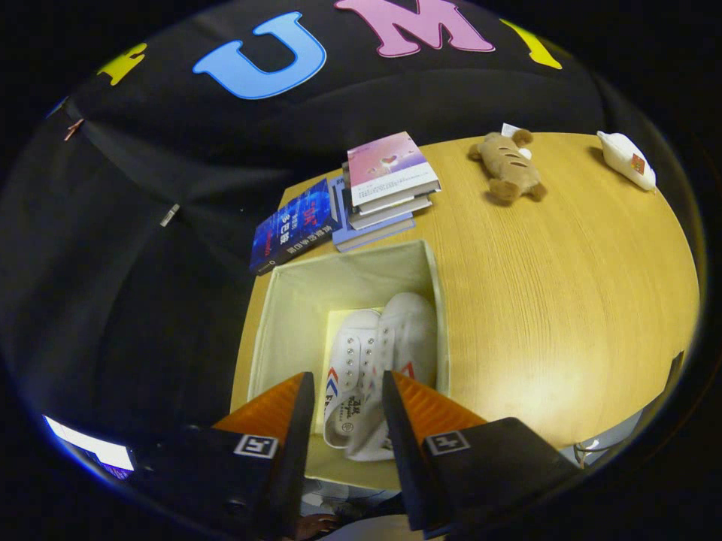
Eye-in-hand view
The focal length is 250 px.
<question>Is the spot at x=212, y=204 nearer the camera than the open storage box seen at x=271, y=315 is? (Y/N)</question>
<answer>N</answer>
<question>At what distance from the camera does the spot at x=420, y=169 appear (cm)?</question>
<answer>41.2</answer>
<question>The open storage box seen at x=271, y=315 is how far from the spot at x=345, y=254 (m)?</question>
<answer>0.124</answer>
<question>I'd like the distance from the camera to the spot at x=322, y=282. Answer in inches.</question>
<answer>13.2</answer>
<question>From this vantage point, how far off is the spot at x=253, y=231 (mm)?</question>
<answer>1003</answer>
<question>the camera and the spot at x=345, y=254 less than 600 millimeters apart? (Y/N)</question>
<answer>Y</answer>
